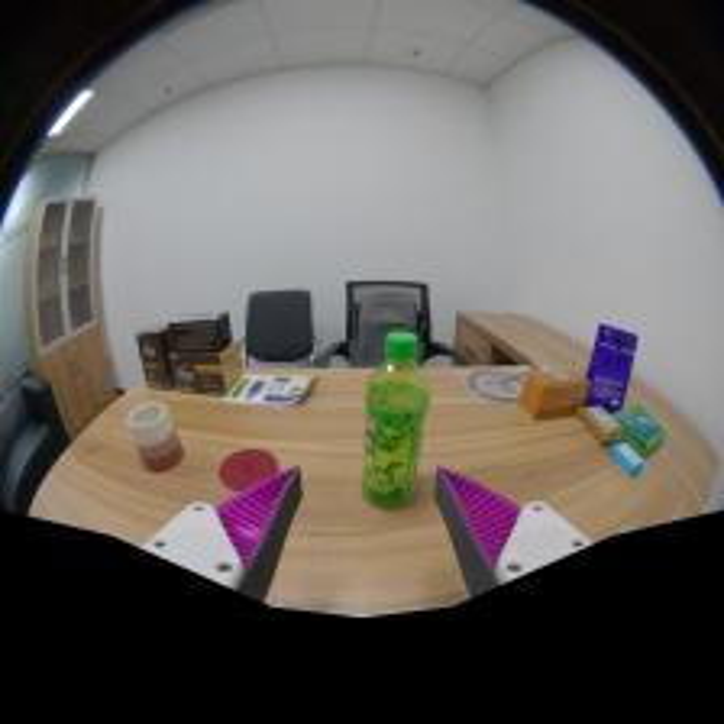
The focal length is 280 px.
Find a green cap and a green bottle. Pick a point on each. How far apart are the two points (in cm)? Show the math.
Green cap: at (402, 344), depth ≈ 24.2 cm
Green bottle: at (392, 425), depth ≈ 25.2 cm
Offset in the image plane ≈ 7.3 cm
Depth offset = 25.2 - 24.2 = 1.0 cm
Distance = √(offset in the image plane² + depth offset²) = √(7.3² + 1.0²) = 7.4 cm
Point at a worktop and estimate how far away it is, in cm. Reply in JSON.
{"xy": [340, 557], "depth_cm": 23.4}
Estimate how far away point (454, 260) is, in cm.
164.3
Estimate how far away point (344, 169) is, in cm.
143.1
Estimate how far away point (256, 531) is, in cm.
8.6
